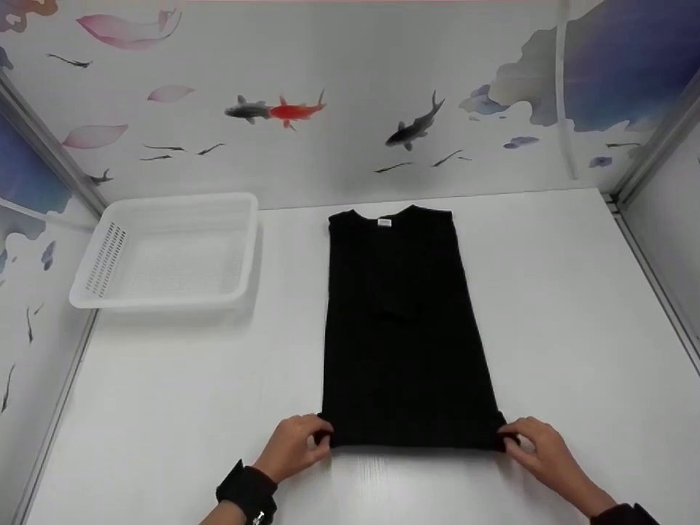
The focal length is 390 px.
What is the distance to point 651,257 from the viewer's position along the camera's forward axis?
2.940 feet

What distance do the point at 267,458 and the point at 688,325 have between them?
815 millimetres

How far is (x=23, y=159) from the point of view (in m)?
0.68

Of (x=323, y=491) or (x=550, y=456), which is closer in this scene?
(x=550, y=456)

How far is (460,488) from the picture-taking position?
1.961 feet

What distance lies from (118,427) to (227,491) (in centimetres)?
31.6

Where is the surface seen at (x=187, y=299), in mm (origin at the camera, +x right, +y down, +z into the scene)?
(-350, 80, 807)

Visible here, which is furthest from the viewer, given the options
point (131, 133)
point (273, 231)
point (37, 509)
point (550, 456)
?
point (273, 231)

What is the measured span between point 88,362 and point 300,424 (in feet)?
1.60

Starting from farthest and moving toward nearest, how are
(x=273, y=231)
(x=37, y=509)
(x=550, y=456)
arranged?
(x=273, y=231) → (x=37, y=509) → (x=550, y=456)

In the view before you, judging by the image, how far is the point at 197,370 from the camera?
0.71 m

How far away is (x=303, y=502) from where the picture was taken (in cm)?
59.1

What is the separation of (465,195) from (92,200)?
839 millimetres

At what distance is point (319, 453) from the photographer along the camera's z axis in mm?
551

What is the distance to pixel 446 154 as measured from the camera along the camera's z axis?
0.83 m

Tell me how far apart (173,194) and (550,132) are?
2.623 feet

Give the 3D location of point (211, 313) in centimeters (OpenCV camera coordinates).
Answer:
(-29.0, 10.6, 78.7)

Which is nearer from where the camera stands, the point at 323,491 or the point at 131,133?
the point at 323,491

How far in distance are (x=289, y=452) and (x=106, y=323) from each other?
1.724 feet

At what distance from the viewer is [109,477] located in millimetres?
619

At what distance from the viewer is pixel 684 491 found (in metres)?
0.58

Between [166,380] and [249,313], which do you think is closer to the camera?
[166,380]

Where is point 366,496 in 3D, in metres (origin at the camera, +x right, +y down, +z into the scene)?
(0.024, 0.352, 0.589)
